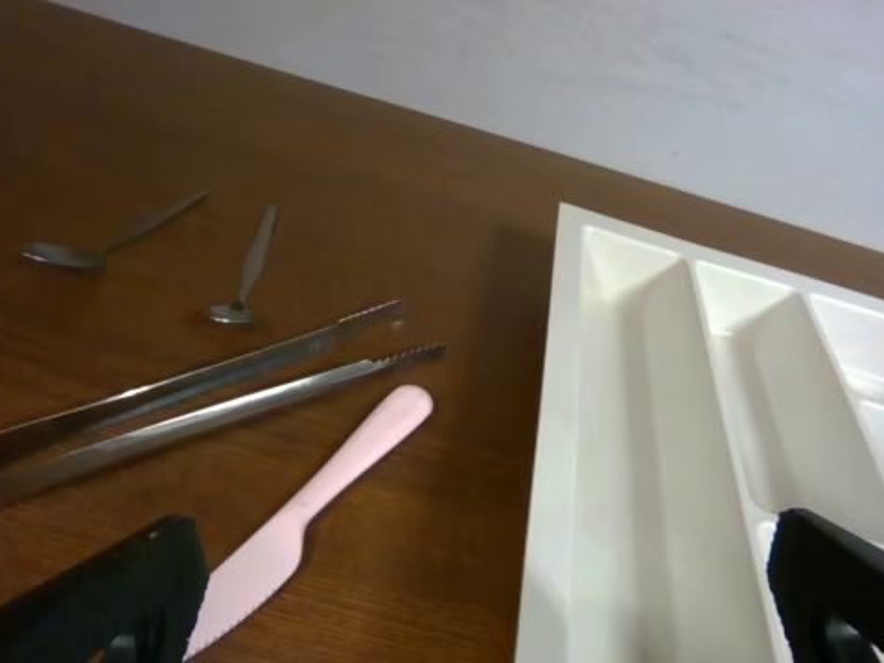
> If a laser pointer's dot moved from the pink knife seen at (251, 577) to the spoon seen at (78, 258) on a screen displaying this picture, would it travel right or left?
left
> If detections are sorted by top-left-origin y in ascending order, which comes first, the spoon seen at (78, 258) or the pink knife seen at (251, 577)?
the spoon
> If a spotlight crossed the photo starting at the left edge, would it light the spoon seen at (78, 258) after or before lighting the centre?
before
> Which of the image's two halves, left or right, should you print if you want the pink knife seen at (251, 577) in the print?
left
